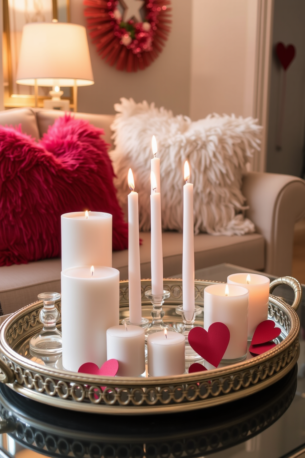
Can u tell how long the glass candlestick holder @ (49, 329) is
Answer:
11.0 cm
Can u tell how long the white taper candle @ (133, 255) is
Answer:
25.4 cm
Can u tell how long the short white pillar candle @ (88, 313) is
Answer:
16.8 cm
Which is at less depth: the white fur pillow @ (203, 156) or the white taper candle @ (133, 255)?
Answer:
the white taper candle
